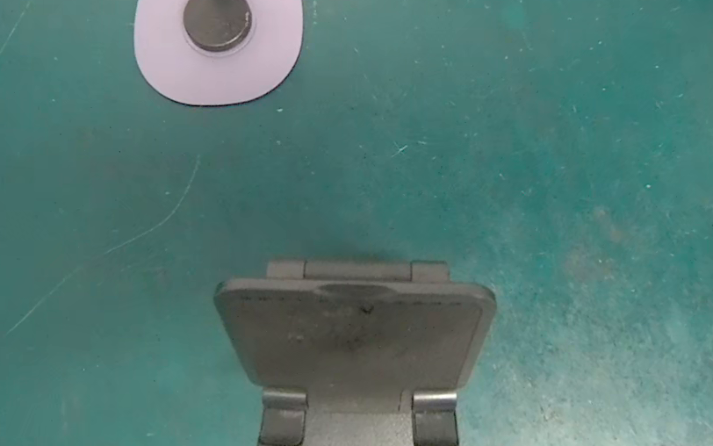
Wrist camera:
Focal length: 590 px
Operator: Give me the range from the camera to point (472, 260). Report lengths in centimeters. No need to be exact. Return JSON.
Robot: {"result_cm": 27}
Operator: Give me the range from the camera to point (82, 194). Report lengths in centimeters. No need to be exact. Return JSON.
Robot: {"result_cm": 28}
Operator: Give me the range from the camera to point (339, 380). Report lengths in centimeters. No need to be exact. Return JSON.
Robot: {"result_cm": 19}
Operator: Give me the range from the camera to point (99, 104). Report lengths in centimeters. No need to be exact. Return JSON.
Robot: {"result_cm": 29}
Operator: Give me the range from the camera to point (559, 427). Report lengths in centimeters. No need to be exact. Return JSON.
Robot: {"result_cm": 26}
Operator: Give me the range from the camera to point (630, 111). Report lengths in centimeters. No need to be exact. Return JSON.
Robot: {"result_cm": 28}
